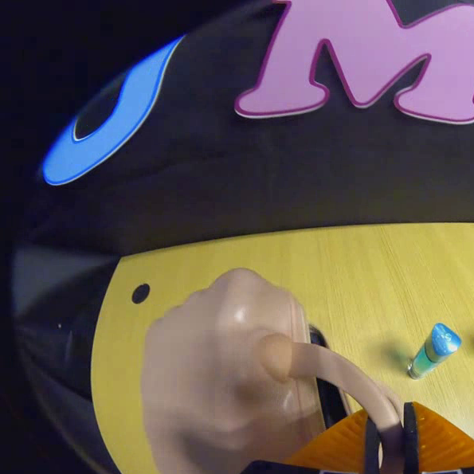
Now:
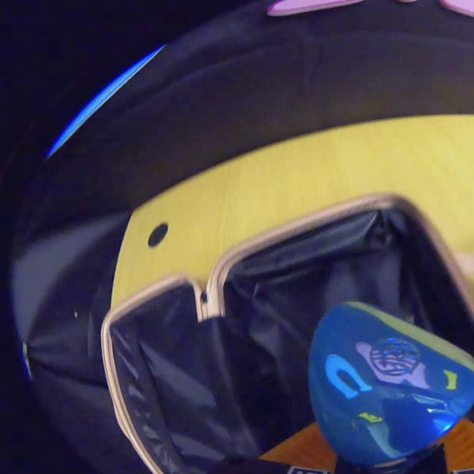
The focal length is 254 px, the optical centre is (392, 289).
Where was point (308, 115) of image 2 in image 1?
[272, 218]
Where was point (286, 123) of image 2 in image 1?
[255, 221]
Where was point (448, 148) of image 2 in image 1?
[379, 259]
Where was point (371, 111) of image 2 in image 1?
[323, 219]
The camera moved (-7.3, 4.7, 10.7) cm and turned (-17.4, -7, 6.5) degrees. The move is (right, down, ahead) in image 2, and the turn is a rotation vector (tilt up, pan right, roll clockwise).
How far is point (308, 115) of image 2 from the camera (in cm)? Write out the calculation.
Match in image 1: (272, 218)
Lens distortion: too large to triangulate
Depth by eye ≈ 29.4 cm
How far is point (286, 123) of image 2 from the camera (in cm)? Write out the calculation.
Match in image 1: (255, 221)
Lens distortion: too large to triangulate
Depth by eye ≈ 29.7 cm
